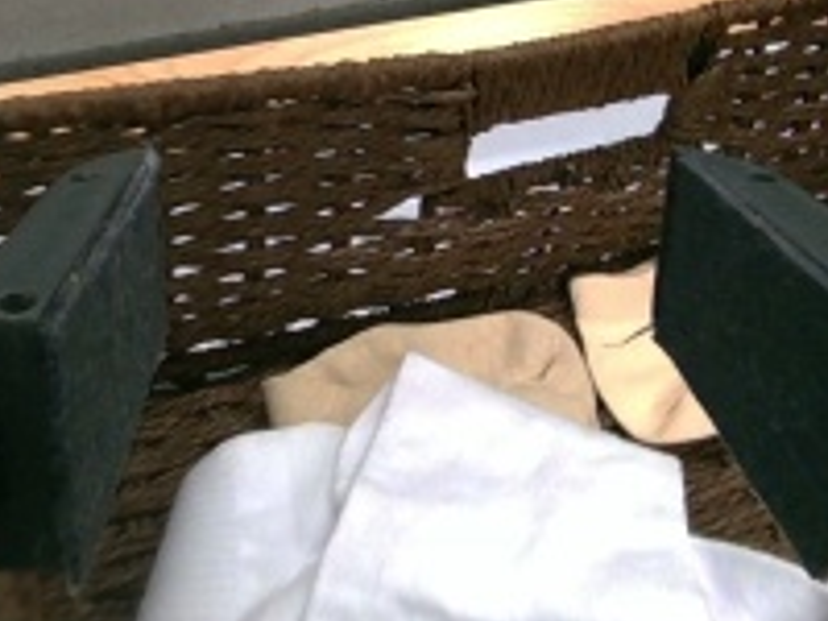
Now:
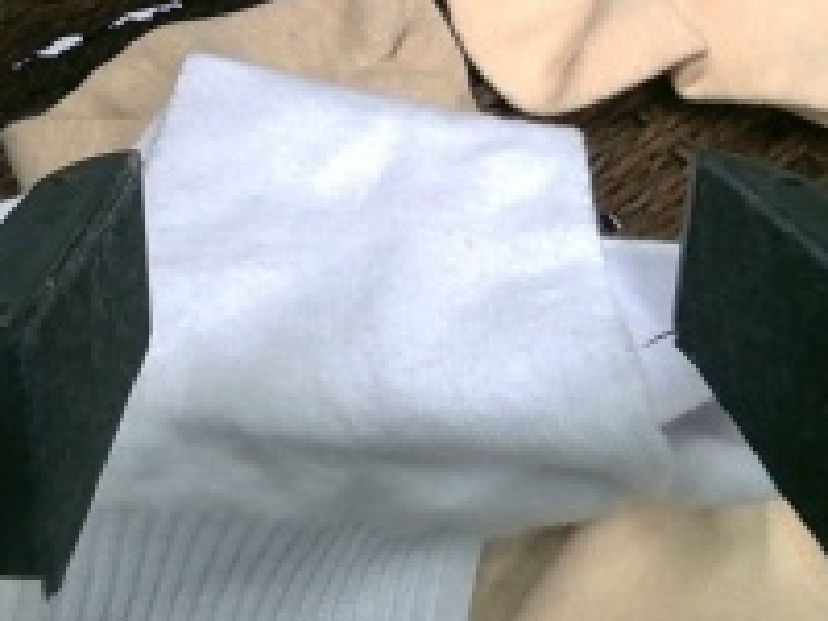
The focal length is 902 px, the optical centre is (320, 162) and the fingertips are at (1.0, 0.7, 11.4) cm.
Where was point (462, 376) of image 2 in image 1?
[592, 604]
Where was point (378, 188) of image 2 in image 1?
[537, 471]
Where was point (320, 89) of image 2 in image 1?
[498, 395]
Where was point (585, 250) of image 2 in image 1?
[678, 538]
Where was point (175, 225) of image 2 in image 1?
[401, 470]
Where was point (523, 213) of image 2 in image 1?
[637, 507]
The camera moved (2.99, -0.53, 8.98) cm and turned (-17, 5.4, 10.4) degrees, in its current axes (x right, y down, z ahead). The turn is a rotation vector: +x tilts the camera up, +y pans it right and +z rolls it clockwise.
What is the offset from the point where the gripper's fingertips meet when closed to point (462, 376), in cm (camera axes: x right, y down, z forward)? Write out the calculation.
In image 1: (592, 604)
Lens distortion: small
With the camera's turn undone = (592, 604) rotated by (17, -5.4, -10.4) degrees = (527, 260)
Disparity in y = 260 − 376 = -116 px
Pixels from centre = 260 − 162 = 98 px
Depth = (focal length × move down − pixels from centre × move ahead) / disparity = (902 × (-0.53) − 98 × 8.98) / (-116) = (-478.06 − 880.04) / (-116) = -1358.1 / (-116) = 11.7 cm
Right of the camera = (x − centre x) × depth / focal length = (462 − 320) × 11.7 / 902 = 1.8 cm
Down from the camera = (y − centre y) × depth / focal length = (376 − 162) × 11.7 / 902 = 2.8 cm
Offset = (right, down, depth) − fingertips = (1.8, 2.8, 11.7) − (1.0, 0.7, 11.4) = (0.8, 2.1, 0.3) cm
Between the fingers? no
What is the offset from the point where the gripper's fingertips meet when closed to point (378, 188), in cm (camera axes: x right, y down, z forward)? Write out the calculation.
In image 1: (537, 471)
Lens distortion: small
With the camera's turn undone = (537, 471) rotated by (17, -5.4, -10.4) degrees = (466, 157)
Disparity in x = 466 − 378 = 88 px
Pixels from centre = 466 − 320 = 146 px
Depth = (focal length × move right − pixels from centre × move ahead) / disparity = (902 × 2.99 − 146 × 8.98) / 88 = (2696.98 − 1311.08) / 88 = 1385.9 / 88 = 15.7 cm
Right of the camera = (x − centre x) × depth / focal length = (378 − 320) × 15.7 / 902 = 1.0 cm
Down from the camera = (y − centre y) × depth / focal length = (188 − 162) × 15.7 / 902 = 0.5 cm
Offset = (right, down, depth) − fingertips = (1.0, 0.5, 15.7) − (1.0, 0.7, 11.4) = (0.0, -0.2, 4.3) cm
Between the fingers? no
